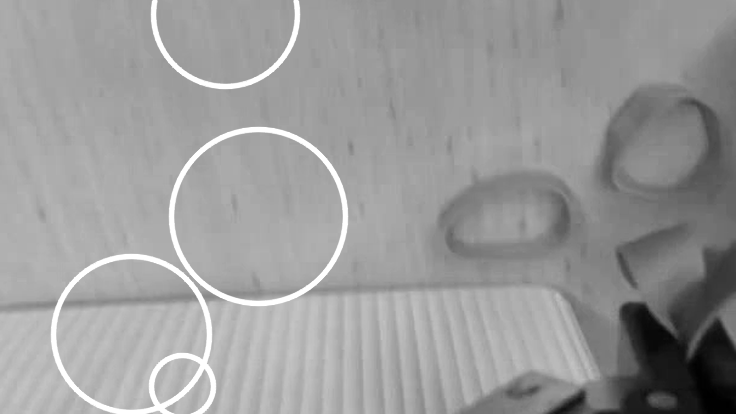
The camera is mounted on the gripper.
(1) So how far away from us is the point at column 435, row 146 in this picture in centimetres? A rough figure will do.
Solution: 31
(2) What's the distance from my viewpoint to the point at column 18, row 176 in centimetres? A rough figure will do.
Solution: 32
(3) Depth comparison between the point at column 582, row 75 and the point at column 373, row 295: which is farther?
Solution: point at column 373, row 295
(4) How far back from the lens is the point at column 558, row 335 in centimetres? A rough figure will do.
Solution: 31
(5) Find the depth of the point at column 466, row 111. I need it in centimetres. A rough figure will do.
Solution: 30
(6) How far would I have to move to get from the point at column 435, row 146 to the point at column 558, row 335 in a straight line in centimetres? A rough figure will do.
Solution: 8
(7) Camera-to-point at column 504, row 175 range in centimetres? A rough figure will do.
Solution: 32
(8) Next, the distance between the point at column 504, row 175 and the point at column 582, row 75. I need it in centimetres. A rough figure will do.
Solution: 4
